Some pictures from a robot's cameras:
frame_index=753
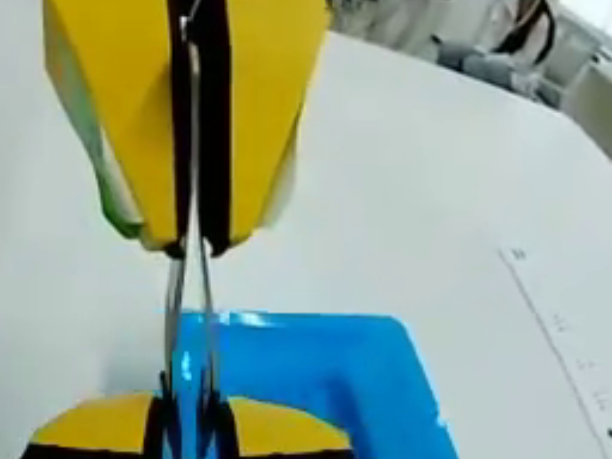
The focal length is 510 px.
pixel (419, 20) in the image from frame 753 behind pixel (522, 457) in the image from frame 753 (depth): 2.108 metres
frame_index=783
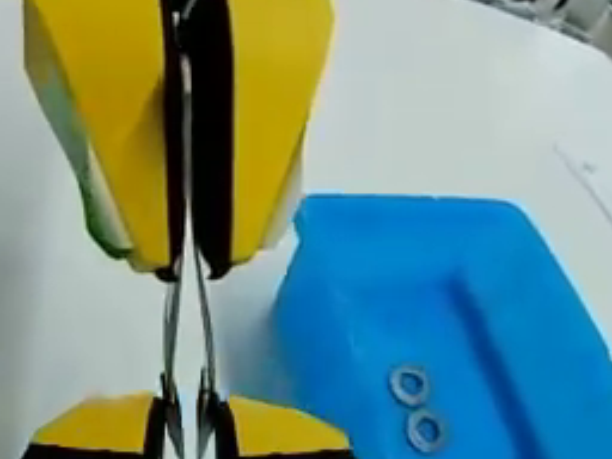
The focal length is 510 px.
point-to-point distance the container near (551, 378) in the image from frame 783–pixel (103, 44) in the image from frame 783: 0.218 metres
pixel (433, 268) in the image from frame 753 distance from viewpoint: 0.398 metres
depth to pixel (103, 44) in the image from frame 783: 0.064 metres
